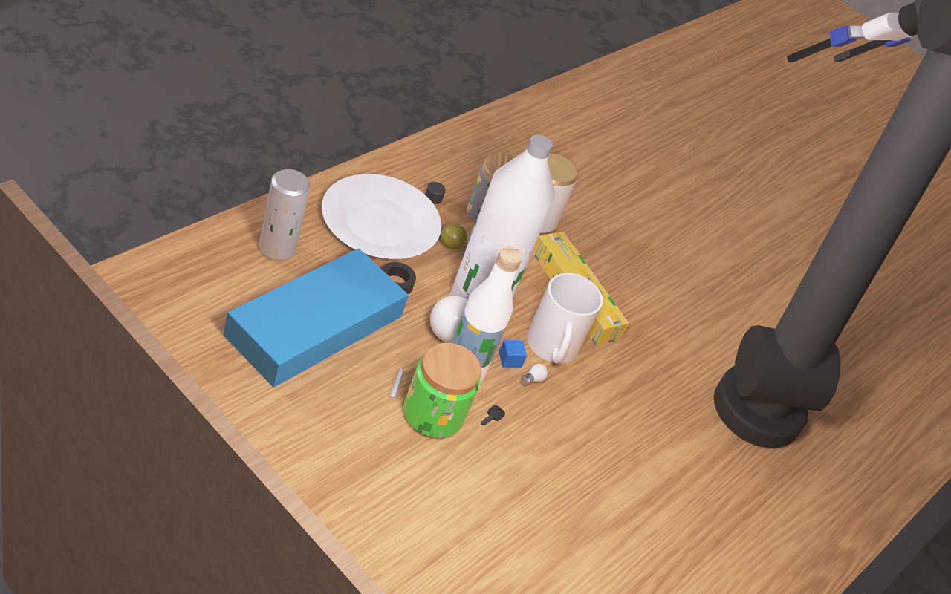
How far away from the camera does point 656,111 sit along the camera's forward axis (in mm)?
2259

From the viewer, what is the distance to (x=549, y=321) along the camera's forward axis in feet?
5.592

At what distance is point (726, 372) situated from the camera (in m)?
1.783

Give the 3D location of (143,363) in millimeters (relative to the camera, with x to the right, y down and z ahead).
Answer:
(-365, 73, 1341)

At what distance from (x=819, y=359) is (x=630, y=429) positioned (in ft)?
0.900

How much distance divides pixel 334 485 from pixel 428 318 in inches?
12.93

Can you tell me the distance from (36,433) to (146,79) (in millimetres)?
1577

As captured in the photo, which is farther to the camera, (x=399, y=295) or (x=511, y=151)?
(x=511, y=151)

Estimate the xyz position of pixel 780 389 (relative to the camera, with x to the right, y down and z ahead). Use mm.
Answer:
(419, 127, 1674)

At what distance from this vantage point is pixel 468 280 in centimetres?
171.7

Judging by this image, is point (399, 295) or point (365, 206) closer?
point (399, 295)

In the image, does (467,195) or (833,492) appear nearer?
(833,492)

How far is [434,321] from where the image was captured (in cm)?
168.8

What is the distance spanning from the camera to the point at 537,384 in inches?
67.41

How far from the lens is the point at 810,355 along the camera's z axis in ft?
5.419

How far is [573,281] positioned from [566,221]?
0.254m

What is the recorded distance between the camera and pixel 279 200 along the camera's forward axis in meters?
1.660
